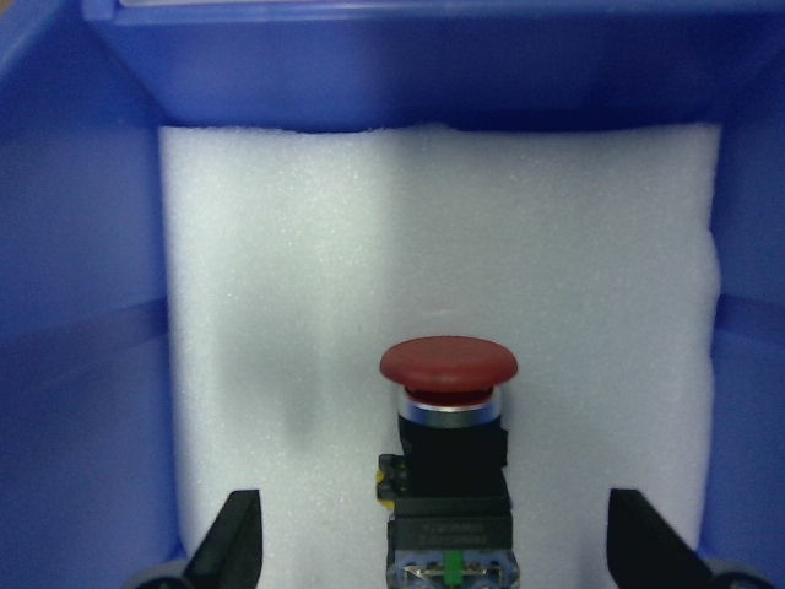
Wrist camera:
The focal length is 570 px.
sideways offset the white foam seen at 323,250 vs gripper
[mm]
left: 35 millimeters

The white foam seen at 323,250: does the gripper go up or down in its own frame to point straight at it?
up

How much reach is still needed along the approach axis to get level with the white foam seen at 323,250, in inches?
1.0 inches

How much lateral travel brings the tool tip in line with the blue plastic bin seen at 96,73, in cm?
left: 8.7 centimeters

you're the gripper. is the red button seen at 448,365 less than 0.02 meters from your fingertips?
no

